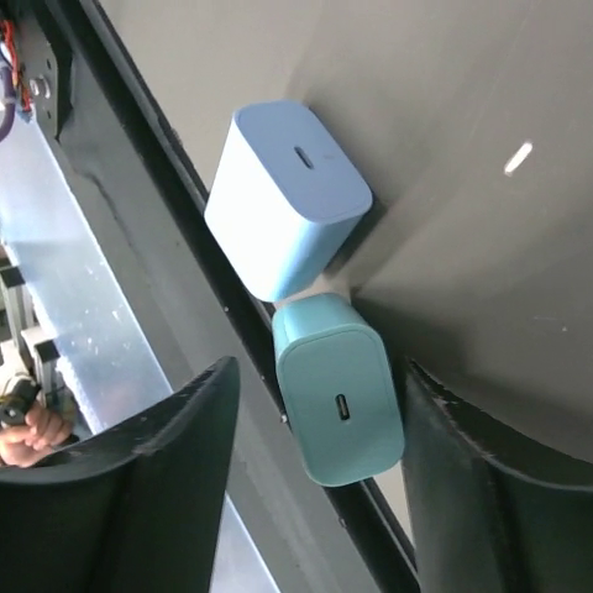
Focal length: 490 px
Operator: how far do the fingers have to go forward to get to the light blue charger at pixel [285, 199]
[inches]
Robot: 0.6 inches
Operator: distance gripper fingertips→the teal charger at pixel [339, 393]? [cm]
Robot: 2.2 centimeters
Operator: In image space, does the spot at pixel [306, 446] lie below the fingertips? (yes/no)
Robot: yes
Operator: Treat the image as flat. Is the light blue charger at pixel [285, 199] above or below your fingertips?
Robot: above
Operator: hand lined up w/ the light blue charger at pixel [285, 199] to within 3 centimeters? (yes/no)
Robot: no
